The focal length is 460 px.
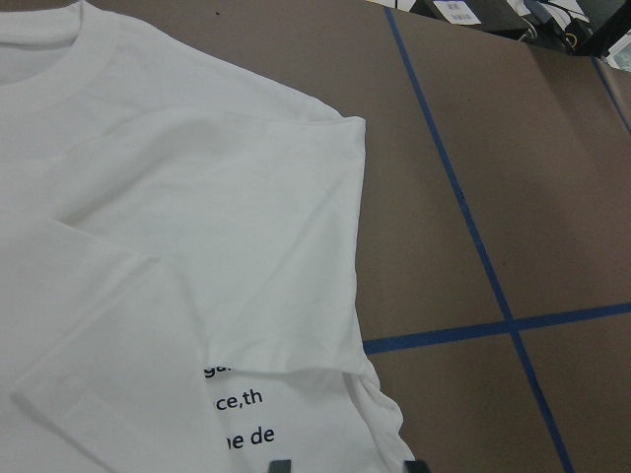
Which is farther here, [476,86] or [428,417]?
[476,86]

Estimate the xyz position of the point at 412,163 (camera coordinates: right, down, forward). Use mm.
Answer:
(91, -72, 435)

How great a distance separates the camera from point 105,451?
22.5 centimetres

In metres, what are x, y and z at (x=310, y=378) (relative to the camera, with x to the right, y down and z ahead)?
(-0.004, 0.089, 0.292)

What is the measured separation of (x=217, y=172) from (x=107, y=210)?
81 millimetres

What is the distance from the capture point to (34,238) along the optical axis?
0.867ft

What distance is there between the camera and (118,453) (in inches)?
8.95

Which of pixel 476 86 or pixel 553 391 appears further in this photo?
pixel 476 86

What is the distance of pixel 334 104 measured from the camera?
42.9cm

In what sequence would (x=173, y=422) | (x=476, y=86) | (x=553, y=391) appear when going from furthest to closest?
(x=476, y=86)
(x=553, y=391)
(x=173, y=422)

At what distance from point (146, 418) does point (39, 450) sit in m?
0.049

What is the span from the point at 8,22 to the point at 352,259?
11.79 inches

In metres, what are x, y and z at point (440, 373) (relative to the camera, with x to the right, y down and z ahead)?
(0.090, 0.098, 0.334)

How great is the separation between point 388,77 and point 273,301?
0.297m

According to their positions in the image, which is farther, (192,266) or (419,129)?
(419,129)

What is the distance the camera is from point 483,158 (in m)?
0.485

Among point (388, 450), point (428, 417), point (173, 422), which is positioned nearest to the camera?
point (173, 422)

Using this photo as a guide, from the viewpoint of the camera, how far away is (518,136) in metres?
0.533

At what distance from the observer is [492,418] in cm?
33.5

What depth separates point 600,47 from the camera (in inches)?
29.36

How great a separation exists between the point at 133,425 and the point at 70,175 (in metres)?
0.159

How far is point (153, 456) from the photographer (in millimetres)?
234

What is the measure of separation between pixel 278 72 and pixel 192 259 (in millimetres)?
210
